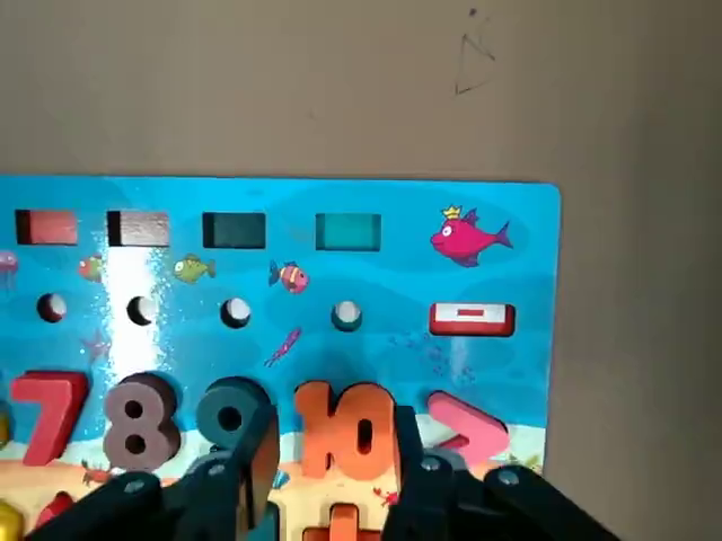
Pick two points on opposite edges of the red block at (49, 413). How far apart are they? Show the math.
Real span ≈ 3.8 cm
Edges: (49, 371), (49, 461)
Span in pixels = 461 - 371 = 90 px
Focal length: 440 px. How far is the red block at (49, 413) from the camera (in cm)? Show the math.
Depth = focal length · real span / span in pixels = 440 · 3.8 / 90 = 18.6 cm
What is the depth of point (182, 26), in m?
0.169
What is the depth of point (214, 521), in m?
0.082
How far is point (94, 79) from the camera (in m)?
0.172
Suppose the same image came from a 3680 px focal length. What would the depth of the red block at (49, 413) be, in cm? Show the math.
Depth = focal length · real span / span in pixels = 3680 · 3.8 / 90 = 155.4 cm
